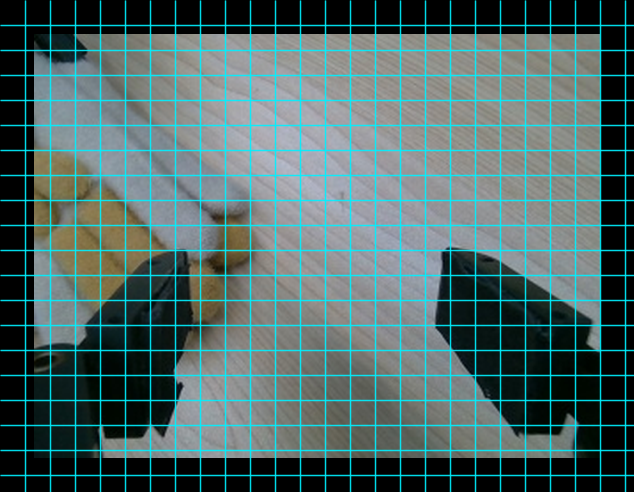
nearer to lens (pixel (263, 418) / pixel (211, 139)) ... Pixel (263, 418)
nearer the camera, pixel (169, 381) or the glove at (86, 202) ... Pixel (169, 381)
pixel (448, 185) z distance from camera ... 6.8 inches
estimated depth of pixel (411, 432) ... 5.4 inches
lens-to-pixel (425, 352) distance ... 5.8 inches
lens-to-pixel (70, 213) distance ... 5.5 inches
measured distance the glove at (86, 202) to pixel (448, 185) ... 5.9 inches
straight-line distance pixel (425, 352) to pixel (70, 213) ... 5.7 inches
